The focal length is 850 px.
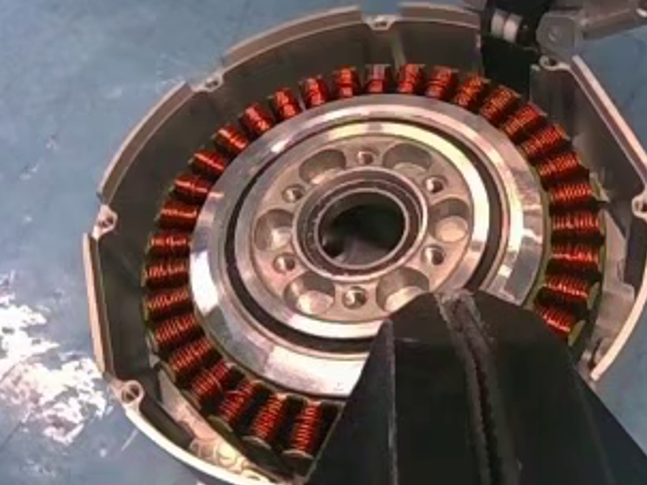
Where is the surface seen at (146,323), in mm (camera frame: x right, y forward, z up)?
(-31, 148, -14)

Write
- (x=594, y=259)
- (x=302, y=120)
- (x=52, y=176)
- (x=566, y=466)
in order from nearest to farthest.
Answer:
(x=566, y=466), (x=594, y=259), (x=302, y=120), (x=52, y=176)

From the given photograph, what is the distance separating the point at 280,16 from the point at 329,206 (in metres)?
0.09

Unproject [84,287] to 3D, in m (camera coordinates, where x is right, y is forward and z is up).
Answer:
(-0.051, 0.184, -0.010)

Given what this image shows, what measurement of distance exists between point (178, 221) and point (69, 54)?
0.301ft

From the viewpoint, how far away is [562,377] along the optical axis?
0.252ft

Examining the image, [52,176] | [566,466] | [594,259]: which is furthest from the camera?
[52,176]

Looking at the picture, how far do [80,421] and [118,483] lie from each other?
0.053 feet

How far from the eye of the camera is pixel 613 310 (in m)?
0.13

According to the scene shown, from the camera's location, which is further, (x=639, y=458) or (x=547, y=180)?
(x=547, y=180)

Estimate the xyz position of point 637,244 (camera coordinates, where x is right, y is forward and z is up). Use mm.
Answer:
(49, 131, 0)

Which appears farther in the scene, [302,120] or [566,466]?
[302,120]

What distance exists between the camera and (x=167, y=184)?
0.16 m

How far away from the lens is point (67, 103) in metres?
0.22

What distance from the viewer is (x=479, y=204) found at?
0.14 metres

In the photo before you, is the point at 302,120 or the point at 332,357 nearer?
the point at 332,357

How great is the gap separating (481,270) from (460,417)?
0.06m

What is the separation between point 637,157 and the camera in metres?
0.13

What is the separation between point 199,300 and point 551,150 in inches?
2.61

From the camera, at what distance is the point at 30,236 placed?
0.20 metres

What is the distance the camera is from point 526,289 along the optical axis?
0.432 ft

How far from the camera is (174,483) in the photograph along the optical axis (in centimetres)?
15.6
